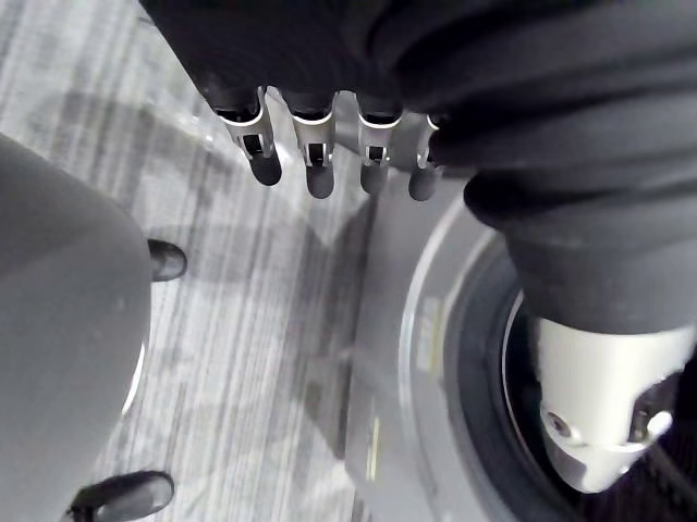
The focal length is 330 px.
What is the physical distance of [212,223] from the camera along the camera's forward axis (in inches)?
22.29

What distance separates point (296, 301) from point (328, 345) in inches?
4.17

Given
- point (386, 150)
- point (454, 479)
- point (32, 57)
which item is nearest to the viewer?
point (386, 150)

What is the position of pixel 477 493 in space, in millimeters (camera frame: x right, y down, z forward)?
(106, 195, 290)

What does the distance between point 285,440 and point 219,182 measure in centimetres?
47.7

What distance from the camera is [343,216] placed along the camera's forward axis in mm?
657

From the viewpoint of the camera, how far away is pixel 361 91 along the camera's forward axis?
8.3 centimetres

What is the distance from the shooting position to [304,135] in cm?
15.8

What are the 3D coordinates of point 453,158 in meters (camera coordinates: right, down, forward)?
(0.020, -0.023, 0.067)

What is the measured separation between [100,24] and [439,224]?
602mm

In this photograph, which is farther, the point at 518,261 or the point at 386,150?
the point at 386,150

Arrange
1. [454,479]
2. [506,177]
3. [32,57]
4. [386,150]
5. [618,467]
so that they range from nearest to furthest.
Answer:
[506,177] → [618,467] → [386,150] → [454,479] → [32,57]

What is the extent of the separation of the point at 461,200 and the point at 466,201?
299mm

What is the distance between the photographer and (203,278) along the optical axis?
559mm

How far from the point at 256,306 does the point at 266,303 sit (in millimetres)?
17

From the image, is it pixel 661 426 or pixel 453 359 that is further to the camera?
pixel 453 359

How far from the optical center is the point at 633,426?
0.078m

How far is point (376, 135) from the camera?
140mm

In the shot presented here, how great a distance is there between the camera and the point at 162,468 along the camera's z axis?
0.531 meters

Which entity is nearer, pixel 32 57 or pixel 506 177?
pixel 506 177

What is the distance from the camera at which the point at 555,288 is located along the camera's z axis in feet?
0.205

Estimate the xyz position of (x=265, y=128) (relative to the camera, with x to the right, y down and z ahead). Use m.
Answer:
(-0.038, -0.059, 0.139)

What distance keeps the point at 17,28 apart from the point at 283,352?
2.083ft
